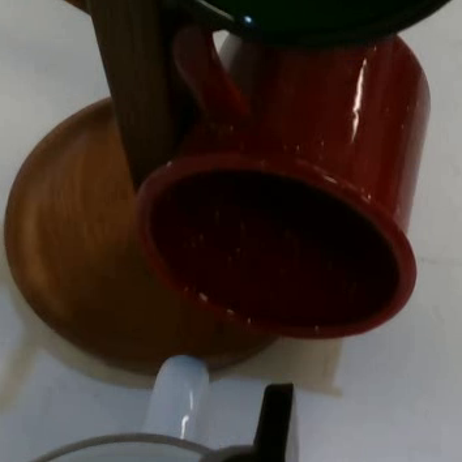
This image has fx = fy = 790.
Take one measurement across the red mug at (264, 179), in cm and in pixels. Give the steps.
Real size ≈ 8.6 cm
Edge pixels: (155, 171), (412, 192)
Size in pixels = √((412 - 155)² + (192 - 171)²) = 258 px
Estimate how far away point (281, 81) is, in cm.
25.8
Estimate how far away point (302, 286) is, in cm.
31.1
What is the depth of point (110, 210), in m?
0.355
